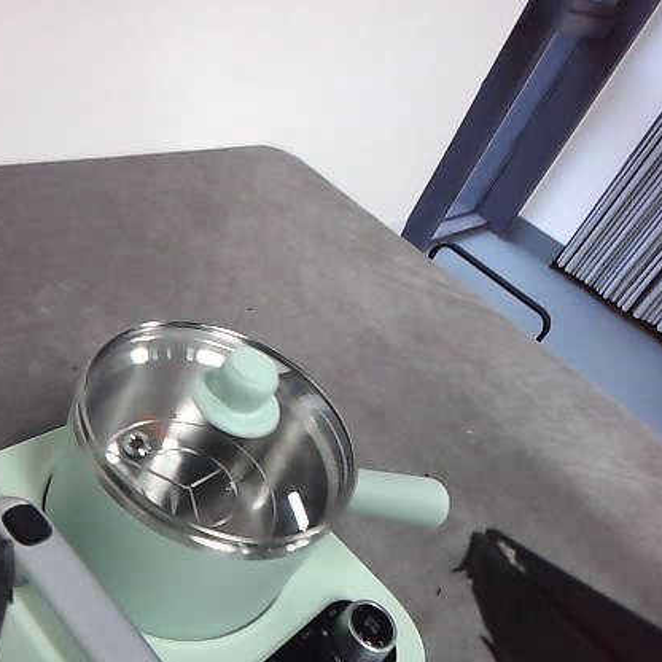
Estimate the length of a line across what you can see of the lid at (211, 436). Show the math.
True size ≈ 15.3 cm
Edges: (96, 354), (329, 521)
Apparent size = √((329 − 96)² + (521 − 354)²) = 287 px
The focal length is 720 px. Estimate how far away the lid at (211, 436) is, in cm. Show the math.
Distance = focal length × true size / apparent size = 720 × 15.3 / 287 = 38.4 cm
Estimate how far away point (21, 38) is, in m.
0.69
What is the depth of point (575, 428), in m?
0.81
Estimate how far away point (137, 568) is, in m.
0.35
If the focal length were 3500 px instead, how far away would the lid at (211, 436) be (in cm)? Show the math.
Distance = focal length × true size / apparent size = 3500 × 15.3 / 287 = 186.6 cm
